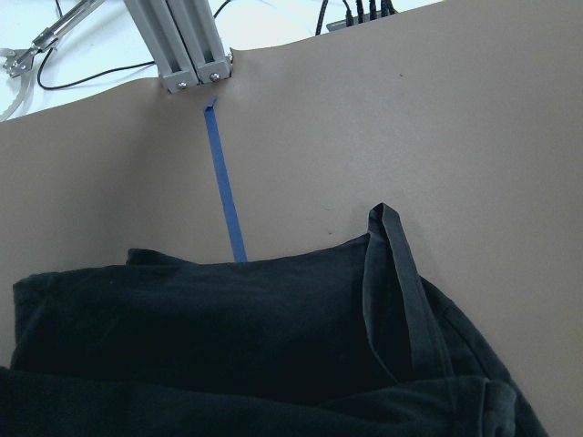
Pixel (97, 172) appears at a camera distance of 0.384 m.
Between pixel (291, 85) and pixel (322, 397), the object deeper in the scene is pixel (291, 85).
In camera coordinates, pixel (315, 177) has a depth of 0.359 m.
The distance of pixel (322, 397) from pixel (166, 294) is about 0.128 m.
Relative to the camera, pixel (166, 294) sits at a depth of 0.299 m.
